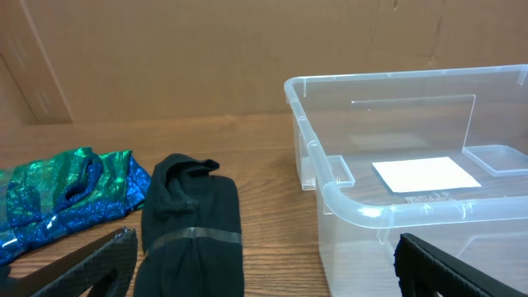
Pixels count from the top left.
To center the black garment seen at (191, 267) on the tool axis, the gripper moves 68 mm left and 135 mm down.
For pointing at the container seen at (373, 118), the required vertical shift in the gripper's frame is down.
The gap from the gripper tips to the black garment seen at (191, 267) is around 183 mm.
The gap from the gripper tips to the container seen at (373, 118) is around 358 mm.
